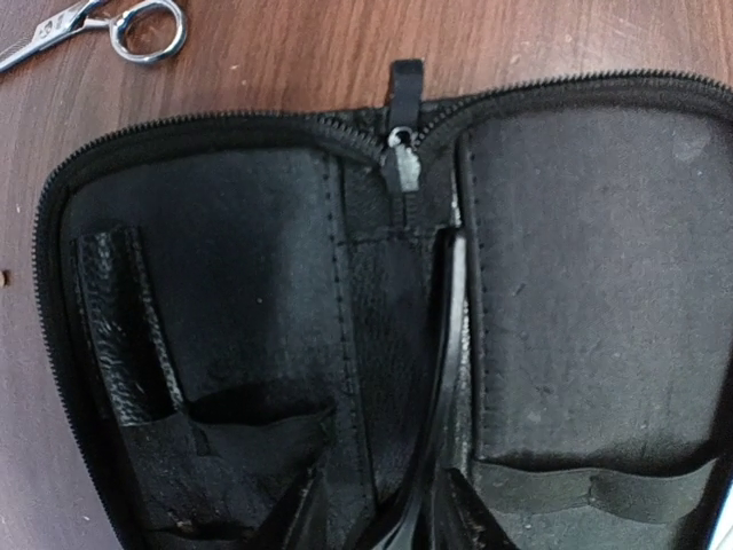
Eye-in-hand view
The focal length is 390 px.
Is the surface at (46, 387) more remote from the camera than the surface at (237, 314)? Yes.
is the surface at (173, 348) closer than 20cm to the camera Yes.
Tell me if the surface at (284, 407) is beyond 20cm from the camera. No.
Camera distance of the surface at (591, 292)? 8.5cm.
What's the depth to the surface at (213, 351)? 9.6cm.
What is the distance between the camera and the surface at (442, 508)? 8.7cm.
